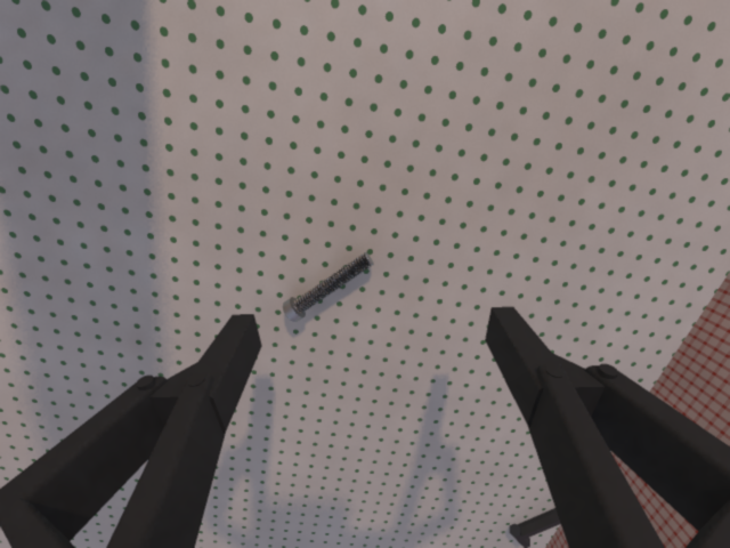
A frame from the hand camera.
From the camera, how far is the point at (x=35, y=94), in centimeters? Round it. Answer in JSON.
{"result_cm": 13}
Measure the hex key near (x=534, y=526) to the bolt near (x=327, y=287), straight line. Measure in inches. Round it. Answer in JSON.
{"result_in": 10}
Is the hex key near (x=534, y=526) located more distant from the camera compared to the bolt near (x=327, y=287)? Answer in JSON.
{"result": true}
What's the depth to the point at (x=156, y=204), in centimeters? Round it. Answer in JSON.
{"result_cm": 15}
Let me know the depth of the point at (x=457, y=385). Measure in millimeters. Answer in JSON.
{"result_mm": 197}
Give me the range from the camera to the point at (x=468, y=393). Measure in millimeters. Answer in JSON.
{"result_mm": 200}
